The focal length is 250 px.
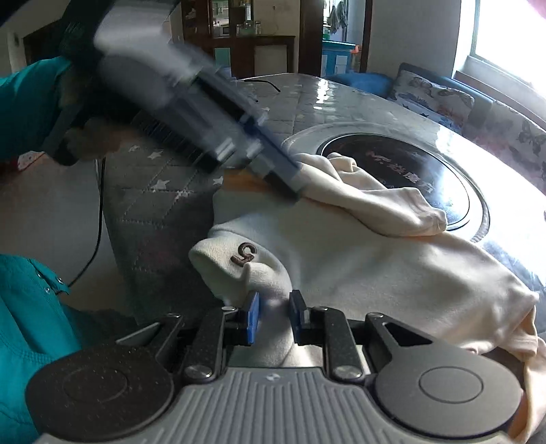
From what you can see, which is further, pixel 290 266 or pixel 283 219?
pixel 283 219

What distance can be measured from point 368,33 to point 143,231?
94.51 inches

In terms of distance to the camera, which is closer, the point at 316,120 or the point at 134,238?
the point at 134,238

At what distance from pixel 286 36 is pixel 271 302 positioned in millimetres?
2983

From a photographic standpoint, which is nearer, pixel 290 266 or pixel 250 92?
pixel 290 266

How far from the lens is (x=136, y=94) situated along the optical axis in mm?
92

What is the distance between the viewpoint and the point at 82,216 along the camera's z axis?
4.347 ft

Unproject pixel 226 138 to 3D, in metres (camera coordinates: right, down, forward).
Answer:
(-0.023, -0.049, 0.119)

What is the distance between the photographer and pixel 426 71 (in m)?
1.332

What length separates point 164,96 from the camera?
3.86 inches

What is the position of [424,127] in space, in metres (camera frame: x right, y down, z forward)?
(0.332, -0.238, 0.449)

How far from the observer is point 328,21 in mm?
2710

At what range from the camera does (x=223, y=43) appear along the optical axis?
2.281 meters

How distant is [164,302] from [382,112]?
22.04 inches

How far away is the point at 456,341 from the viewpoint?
132 millimetres

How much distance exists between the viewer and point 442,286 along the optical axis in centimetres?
15.9

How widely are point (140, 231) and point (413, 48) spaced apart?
2.232 metres
